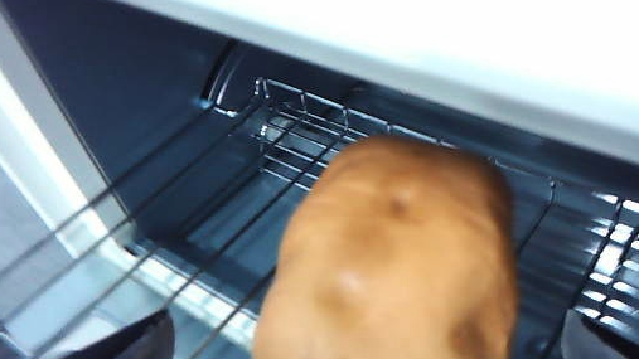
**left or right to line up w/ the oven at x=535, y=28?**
right

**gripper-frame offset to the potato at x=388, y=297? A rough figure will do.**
2 mm right, 13 mm up, 10 mm back

